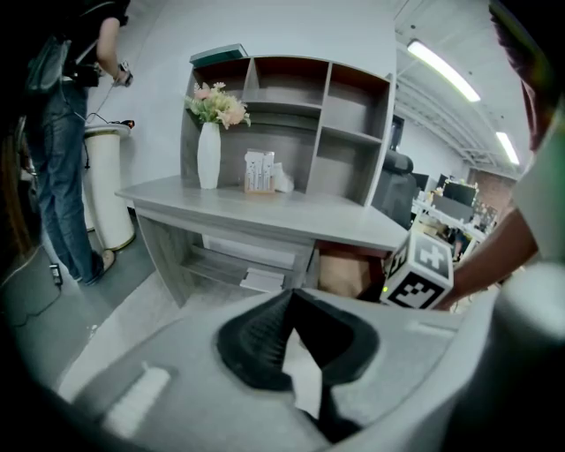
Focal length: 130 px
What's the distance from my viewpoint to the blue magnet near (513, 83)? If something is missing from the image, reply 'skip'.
skip
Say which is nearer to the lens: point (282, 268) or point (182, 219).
Point (182, 219).
